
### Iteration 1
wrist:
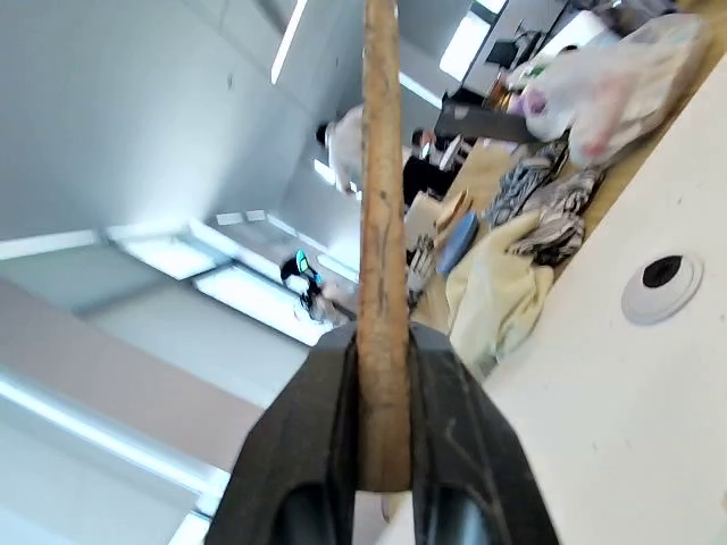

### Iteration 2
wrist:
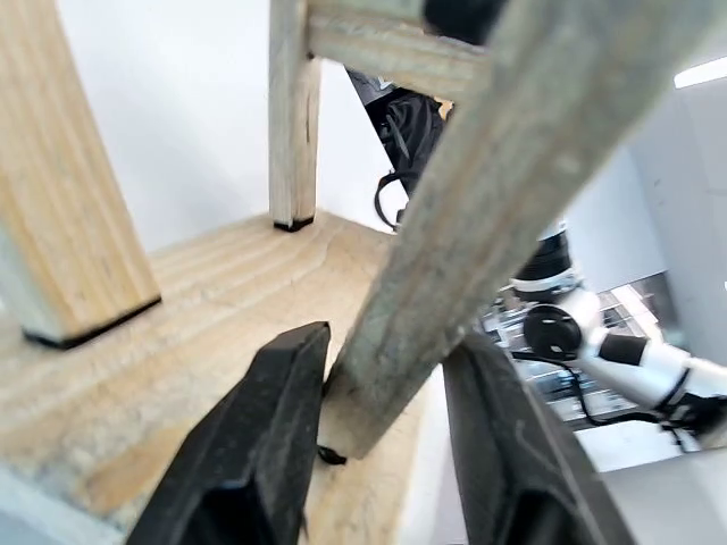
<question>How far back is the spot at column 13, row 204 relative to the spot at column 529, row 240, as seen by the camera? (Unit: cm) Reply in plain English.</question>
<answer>2.3 cm.</answer>
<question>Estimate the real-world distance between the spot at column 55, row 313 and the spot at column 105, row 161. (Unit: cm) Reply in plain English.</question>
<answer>Roughly 4.8 cm.</answer>
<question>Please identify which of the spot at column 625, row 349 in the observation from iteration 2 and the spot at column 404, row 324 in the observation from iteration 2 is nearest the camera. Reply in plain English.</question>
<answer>It's the spot at column 404, row 324 in the observation from iteration 2.</answer>
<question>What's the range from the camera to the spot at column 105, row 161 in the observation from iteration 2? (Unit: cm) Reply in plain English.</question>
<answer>I'd say 10.5 cm.</answer>
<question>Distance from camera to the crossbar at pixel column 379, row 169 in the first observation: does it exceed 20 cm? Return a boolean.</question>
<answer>False</answer>
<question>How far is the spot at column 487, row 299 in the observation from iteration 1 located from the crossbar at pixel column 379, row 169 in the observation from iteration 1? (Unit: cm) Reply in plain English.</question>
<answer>roughly 35.2 cm</answer>
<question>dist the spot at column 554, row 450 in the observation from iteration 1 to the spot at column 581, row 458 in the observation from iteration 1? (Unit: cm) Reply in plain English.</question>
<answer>2.6 cm</answer>
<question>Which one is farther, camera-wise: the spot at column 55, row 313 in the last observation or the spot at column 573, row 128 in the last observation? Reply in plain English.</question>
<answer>The spot at column 55, row 313 in the last observation sits farther back.</answer>
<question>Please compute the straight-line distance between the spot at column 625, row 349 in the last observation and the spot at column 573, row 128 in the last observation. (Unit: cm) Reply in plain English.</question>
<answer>~33.0 cm</answer>
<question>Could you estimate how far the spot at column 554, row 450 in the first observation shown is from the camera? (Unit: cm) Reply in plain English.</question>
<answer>Close to 27.4 cm.</answer>
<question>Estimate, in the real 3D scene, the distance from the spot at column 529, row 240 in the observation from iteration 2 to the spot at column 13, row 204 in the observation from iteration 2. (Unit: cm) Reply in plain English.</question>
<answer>12.4 cm or so.</answer>
